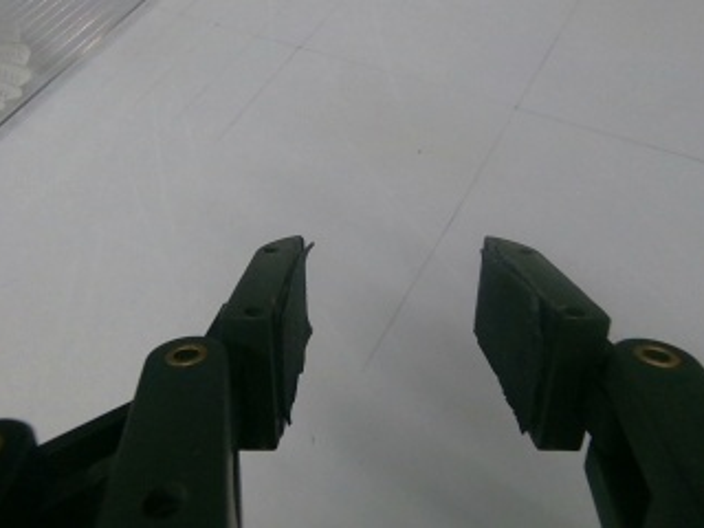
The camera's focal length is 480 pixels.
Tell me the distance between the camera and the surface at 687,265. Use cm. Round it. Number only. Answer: 17
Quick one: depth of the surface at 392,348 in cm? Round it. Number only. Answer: 17
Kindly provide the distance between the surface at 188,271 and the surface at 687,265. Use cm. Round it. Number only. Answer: 19
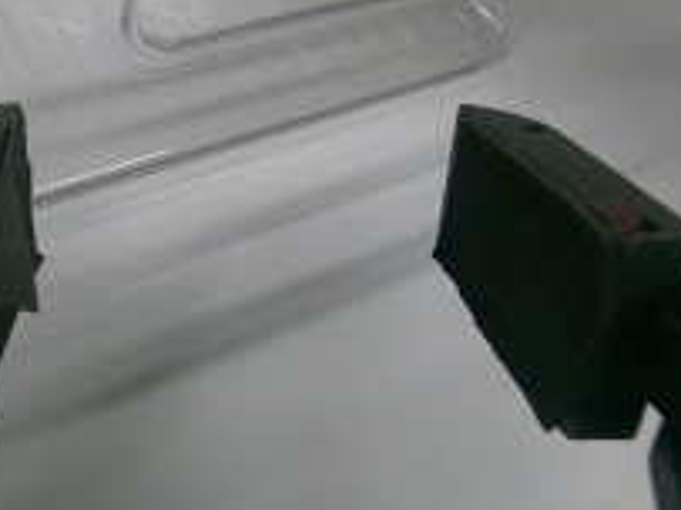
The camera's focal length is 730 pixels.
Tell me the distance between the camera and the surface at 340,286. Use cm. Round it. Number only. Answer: 15
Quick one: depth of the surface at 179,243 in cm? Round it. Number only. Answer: 15
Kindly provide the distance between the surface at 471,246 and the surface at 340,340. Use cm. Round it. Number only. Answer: 5
